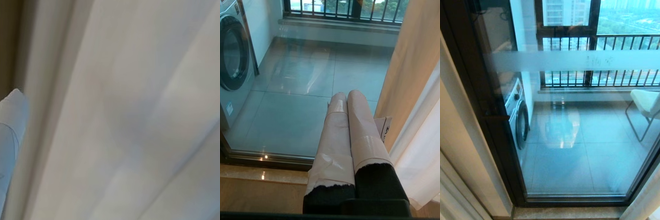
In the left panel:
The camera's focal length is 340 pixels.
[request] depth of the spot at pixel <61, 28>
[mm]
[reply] 291
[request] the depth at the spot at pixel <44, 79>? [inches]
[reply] 12.9
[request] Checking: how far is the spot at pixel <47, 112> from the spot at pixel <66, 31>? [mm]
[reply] 97
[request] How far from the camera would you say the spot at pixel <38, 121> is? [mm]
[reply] 365
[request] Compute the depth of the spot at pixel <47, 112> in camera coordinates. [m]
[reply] 0.352
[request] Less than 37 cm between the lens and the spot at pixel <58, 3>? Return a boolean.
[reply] true
